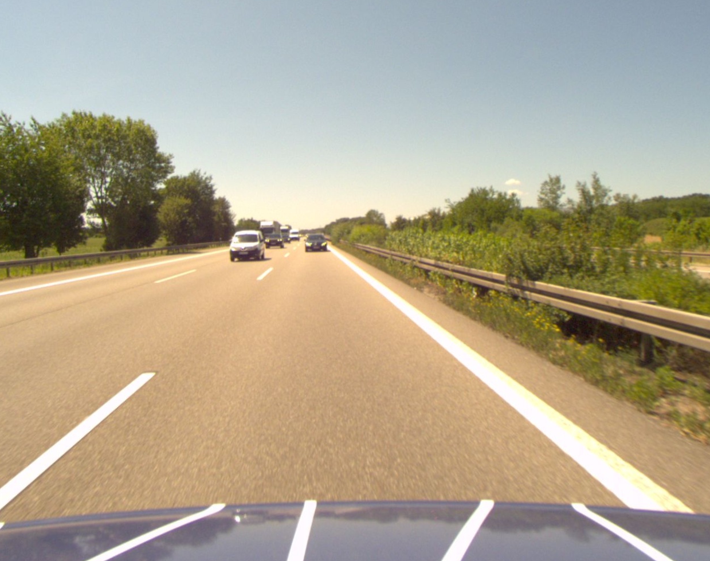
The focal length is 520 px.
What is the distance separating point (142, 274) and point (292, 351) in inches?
670

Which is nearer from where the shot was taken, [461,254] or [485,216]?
[461,254]

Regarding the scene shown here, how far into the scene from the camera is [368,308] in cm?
1127

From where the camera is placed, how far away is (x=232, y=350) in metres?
7.46

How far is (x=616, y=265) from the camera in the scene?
8.42 meters

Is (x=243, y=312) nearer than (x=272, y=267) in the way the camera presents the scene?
Yes

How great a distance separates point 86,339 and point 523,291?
7.09 m

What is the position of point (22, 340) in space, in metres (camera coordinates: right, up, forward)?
(-5.61, -1.00, 8.37)

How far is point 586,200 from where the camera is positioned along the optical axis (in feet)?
176

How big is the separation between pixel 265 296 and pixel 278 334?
5.20 metres

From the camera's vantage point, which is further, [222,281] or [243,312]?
[222,281]

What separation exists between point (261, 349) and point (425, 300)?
18.8 feet

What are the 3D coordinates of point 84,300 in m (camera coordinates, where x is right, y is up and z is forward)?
(-7.28, -0.53, 13.40)

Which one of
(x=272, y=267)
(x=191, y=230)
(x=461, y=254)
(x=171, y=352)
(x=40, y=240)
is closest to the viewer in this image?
(x=171, y=352)

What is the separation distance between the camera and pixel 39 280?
20.4 metres

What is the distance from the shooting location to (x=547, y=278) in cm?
839

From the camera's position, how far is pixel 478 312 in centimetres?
1061

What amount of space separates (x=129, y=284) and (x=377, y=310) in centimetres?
1080

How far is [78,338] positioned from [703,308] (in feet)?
29.4

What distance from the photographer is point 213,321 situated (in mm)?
9901

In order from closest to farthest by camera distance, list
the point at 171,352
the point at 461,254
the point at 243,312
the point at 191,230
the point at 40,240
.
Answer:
the point at 171,352 → the point at 243,312 → the point at 461,254 → the point at 40,240 → the point at 191,230

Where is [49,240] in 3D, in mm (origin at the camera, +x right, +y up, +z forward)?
(-20285, 2642, 32613)

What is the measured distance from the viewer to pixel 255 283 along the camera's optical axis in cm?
1701
